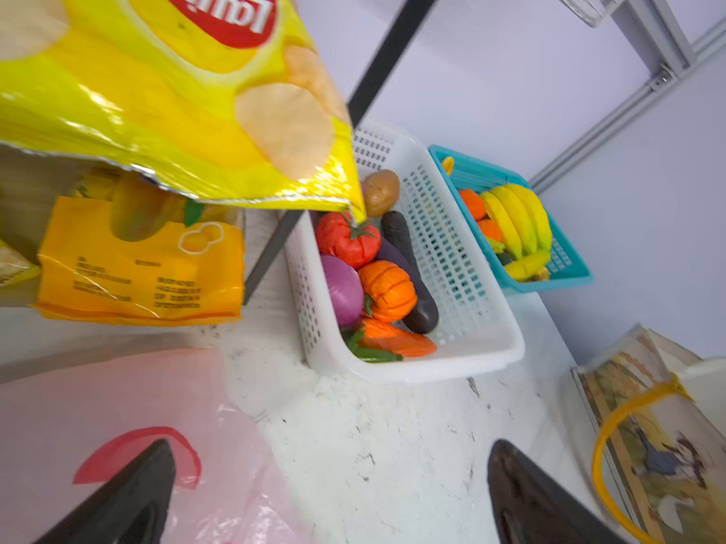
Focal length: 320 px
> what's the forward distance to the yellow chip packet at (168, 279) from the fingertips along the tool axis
14.8 centimetres
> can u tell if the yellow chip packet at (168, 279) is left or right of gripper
Left
